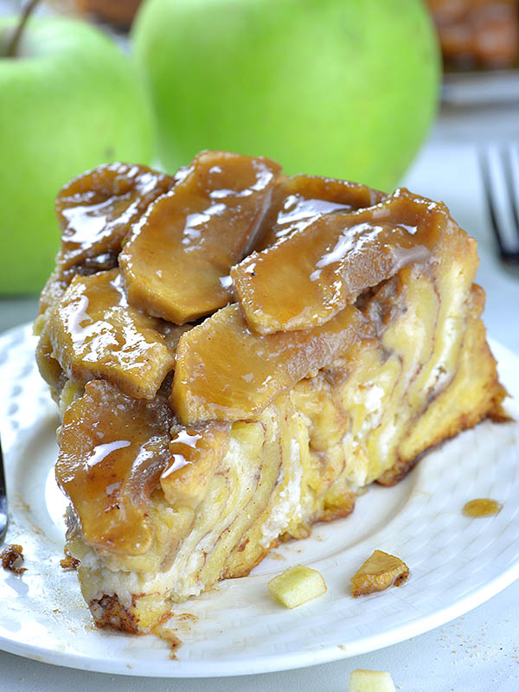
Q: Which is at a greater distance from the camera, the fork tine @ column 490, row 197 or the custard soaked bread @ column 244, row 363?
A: That would be the fork tine.
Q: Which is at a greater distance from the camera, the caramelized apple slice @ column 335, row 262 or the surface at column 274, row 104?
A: That would be the surface at column 274, row 104.
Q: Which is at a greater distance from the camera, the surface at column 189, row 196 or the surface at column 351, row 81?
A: That would be the surface at column 351, row 81.
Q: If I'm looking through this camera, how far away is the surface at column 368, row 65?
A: The surface at column 368, row 65 sits about 403 mm away.
